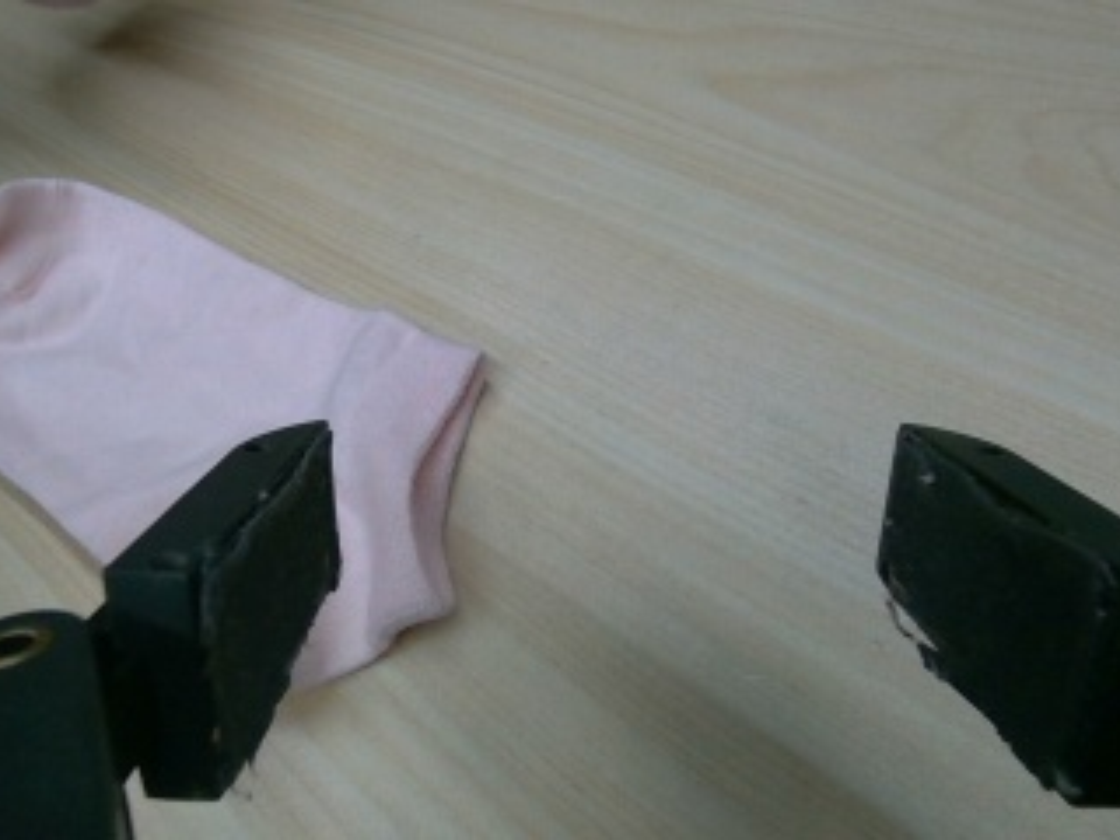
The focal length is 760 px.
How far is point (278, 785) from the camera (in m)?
0.144
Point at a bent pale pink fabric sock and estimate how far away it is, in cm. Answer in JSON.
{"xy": [106, 351], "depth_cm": 20.0}
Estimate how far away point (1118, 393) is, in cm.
14.3
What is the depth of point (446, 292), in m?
0.189
